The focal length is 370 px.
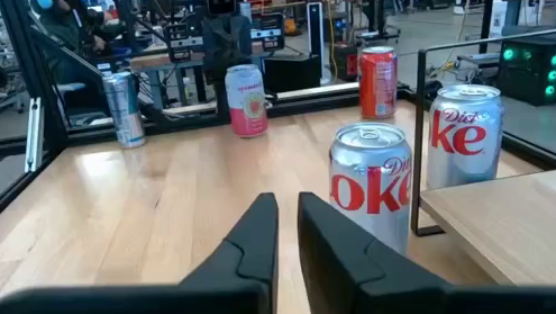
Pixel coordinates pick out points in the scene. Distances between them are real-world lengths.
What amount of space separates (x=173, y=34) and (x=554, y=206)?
505 millimetres

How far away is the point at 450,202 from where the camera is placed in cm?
34.2

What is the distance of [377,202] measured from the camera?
10.70 inches

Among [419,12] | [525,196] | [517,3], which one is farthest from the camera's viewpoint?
[419,12]

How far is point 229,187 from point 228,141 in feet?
0.59

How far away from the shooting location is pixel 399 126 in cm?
63.9

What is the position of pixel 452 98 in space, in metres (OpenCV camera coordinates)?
(0.152, -0.052, 0.332)

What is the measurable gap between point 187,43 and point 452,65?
12.716 ft

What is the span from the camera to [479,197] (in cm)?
34.4

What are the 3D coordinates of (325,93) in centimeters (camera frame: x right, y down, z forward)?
(10.0, -13.7, 80.3)

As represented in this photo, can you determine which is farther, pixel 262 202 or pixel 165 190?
pixel 165 190

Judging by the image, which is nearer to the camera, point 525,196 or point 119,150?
point 525,196

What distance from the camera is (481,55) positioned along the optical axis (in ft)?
12.40

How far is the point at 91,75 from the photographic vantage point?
674mm

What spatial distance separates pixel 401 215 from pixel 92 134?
645 mm

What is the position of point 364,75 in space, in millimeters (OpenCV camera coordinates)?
(152, -144, 660)

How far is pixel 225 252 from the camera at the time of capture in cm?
6.9

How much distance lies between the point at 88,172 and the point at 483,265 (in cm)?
56.4

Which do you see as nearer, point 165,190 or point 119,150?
point 165,190

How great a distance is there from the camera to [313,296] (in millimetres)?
89

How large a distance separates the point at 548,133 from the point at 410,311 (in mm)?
2932

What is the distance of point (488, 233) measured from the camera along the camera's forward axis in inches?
11.77

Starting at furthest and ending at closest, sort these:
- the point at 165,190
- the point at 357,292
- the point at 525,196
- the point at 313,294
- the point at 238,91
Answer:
1. the point at 238,91
2. the point at 165,190
3. the point at 525,196
4. the point at 313,294
5. the point at 357,292
